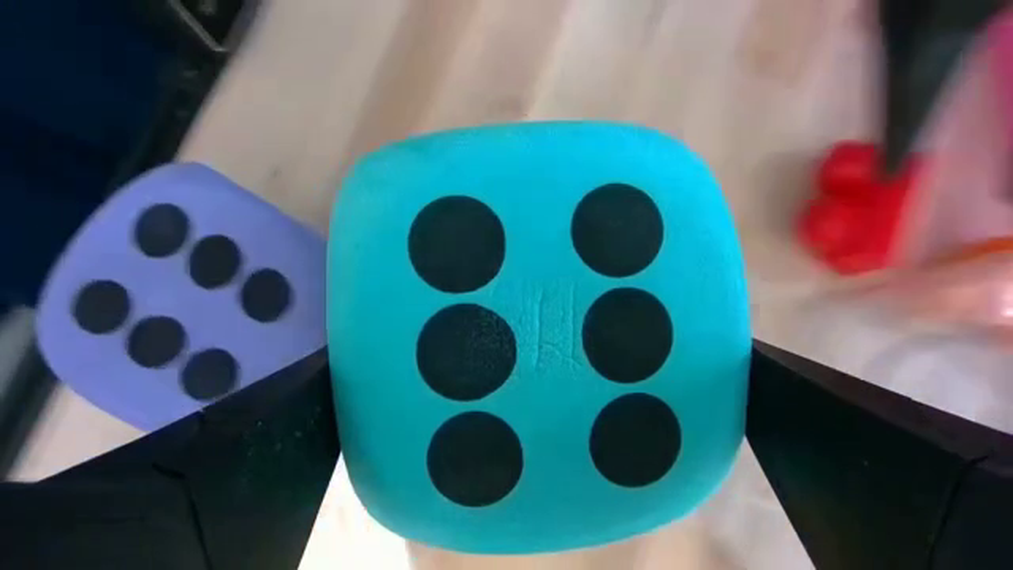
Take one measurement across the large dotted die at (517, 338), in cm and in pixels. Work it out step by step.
Real span ≈ 7.8 cm
Endpoints: (331, 355), (747, 318)
Span in the image = √((747 - 331)² + (355 - 318)²) = 418 px
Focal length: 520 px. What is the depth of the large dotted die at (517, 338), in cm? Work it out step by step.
Depth = focal length × real span / span in the image = 520 × 7.8 / 418 = 9.7 cm
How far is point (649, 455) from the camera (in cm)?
9.5
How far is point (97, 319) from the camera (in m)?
0.156
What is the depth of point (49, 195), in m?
0.228
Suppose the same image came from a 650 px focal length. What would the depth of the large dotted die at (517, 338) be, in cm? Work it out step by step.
Depth = focal length × real span / span in the image = 650 × 7.8 / 418 = 12.1 cm
